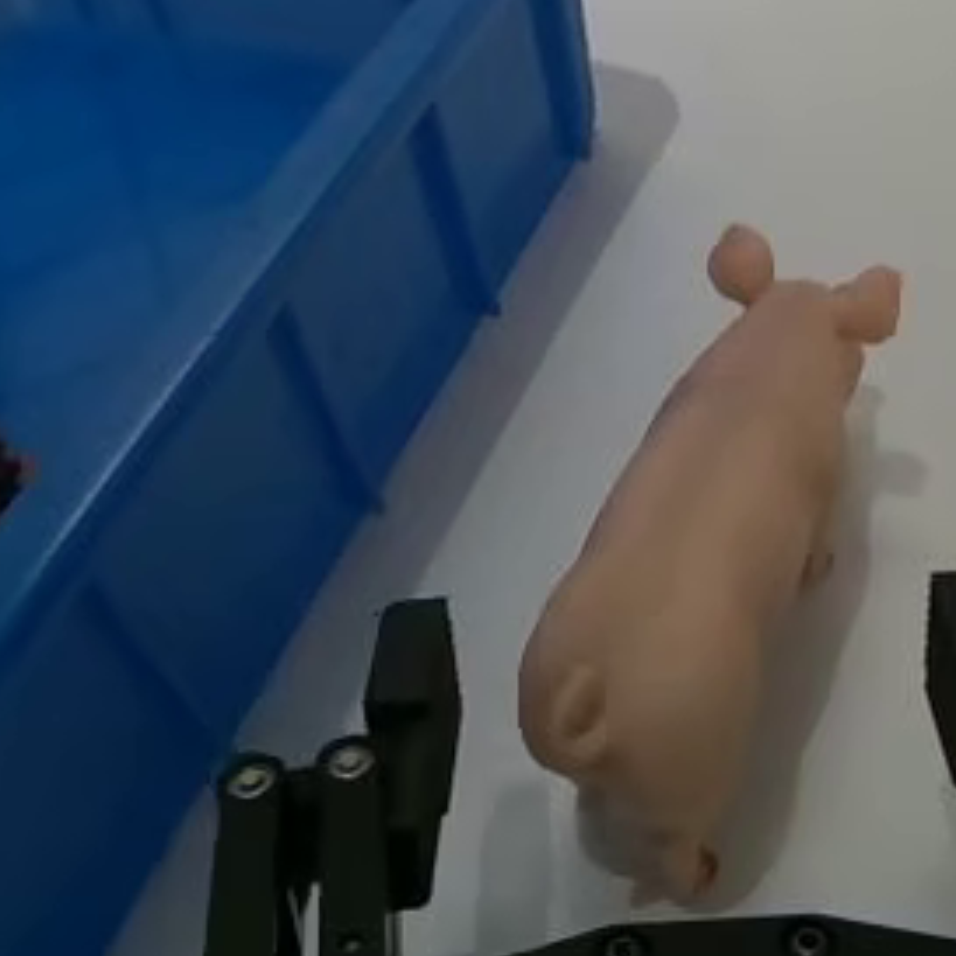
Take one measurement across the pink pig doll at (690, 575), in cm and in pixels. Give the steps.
Actual size ≈ 8.9 cm
Edge pixels: (592, 841), (800, 279)
Size in pixels = √((800 - 592)² + (841 - 279)²) = 599 px
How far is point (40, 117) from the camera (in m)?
0.32
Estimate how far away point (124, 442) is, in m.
0.17
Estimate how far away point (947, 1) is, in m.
0.33
